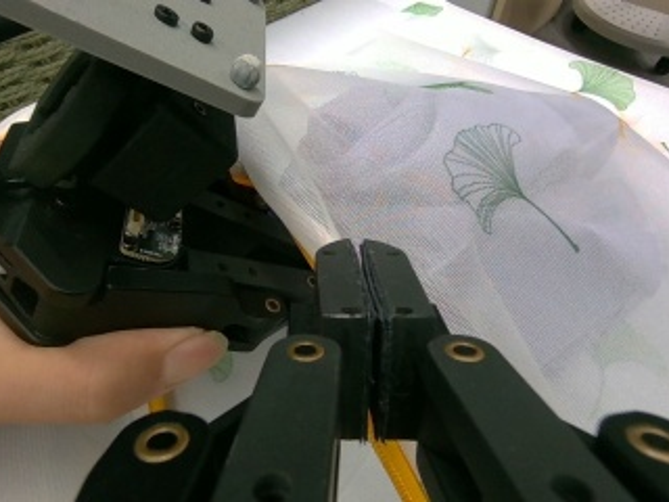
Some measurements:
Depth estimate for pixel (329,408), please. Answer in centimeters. 7.2cm
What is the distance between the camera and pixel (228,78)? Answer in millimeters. 70mm
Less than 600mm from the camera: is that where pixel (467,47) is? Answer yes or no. yes
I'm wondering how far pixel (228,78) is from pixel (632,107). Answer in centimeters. 35.1cm
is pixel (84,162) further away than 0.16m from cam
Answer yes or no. no
